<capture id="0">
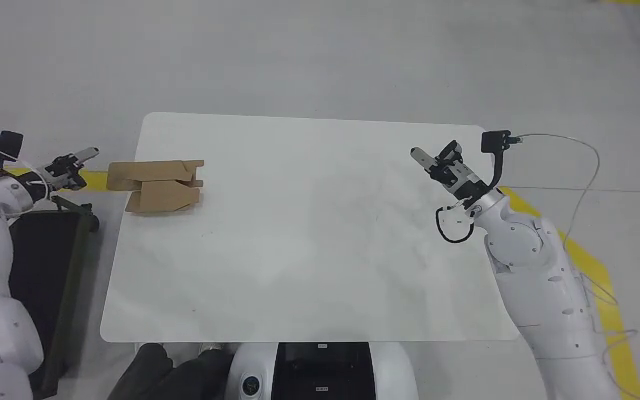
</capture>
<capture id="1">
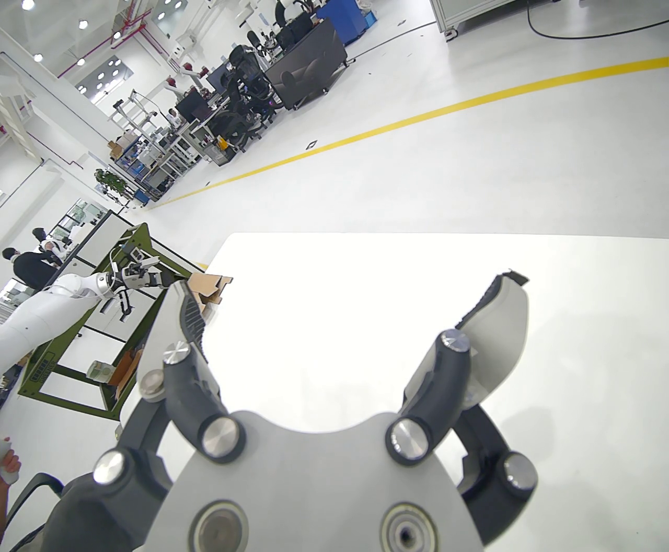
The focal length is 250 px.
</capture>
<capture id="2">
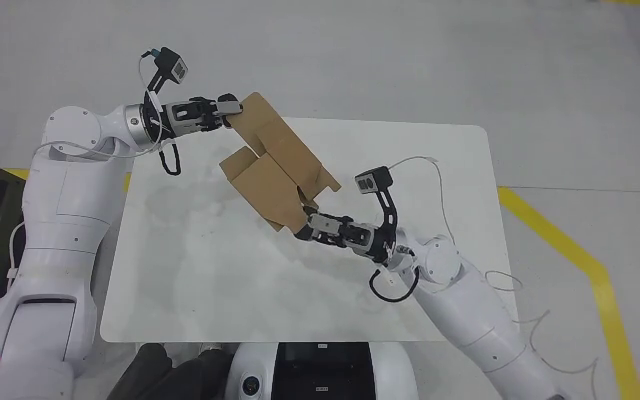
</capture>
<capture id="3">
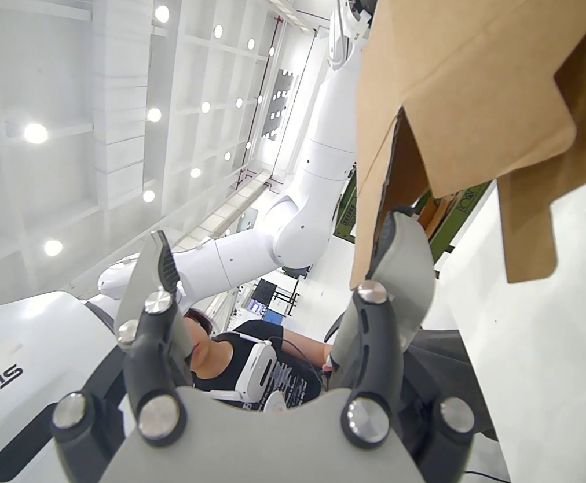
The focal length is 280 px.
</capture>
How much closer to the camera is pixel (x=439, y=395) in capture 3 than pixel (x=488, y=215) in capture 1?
0.91 m
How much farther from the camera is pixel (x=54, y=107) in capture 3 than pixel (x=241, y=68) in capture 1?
0.55 m
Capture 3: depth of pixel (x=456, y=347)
0.54 m
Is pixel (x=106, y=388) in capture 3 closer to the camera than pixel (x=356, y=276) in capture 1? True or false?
True
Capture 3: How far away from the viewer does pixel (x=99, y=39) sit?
3.00 m
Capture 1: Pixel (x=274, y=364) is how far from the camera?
0.41 m
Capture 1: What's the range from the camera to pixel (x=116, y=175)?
3.37 m
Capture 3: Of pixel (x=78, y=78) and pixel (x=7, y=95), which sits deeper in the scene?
Pixel (x=78, y=78)
